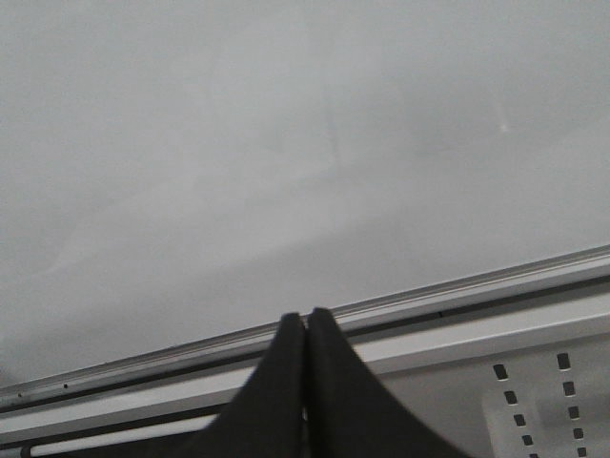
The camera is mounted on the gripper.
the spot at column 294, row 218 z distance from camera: 23.5 centimetres.
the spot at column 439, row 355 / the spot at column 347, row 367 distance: 24.3 centimetres.
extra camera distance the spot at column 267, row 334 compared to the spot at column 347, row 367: 20.7 centimetres.
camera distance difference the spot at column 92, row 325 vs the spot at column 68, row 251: 3.9 centimetres.
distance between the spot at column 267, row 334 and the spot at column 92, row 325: 10.6 centimetres.
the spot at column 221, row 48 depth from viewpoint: 18.7 centimetres.
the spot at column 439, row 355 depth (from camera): 30.7 centimetres.
